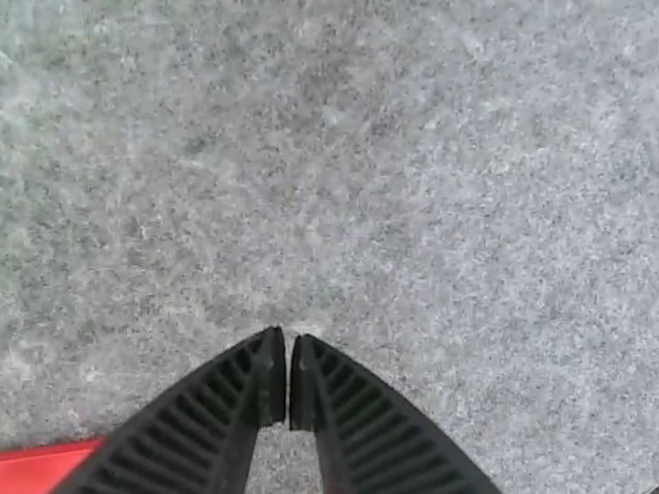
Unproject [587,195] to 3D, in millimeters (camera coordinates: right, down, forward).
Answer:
(91, -18, 216)

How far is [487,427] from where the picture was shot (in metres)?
0.227

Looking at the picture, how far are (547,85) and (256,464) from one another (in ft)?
0.562

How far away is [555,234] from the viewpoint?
0.218 meters

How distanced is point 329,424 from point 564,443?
0.157 meters

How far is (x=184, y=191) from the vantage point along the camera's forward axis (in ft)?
0.714

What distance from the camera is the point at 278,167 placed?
0.216m

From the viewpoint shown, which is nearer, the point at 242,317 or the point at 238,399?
the point at 238,399

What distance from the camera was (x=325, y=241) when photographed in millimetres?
219

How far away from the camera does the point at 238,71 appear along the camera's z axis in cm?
21.2

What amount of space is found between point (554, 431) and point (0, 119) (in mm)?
228

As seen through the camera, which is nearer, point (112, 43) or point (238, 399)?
point (238, 399)

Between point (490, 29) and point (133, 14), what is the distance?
0.123m

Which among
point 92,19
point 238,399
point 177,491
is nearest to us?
point 177,491

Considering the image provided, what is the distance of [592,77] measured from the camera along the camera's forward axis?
8.33 inches

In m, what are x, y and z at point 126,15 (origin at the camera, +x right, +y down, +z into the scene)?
(-0.070, -0.079, 0.211)

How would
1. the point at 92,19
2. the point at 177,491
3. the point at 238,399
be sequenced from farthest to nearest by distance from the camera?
the point at 92,19, the point at 238,399, the point at 177,491

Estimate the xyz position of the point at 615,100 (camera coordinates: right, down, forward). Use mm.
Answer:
(99, -51, 212)

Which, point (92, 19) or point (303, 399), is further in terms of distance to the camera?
point (92, 19)

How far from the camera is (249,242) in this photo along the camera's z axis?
21.9 cm

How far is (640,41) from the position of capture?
8.27 inches

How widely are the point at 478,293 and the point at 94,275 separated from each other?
0.139 metres

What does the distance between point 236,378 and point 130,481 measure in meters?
0.035
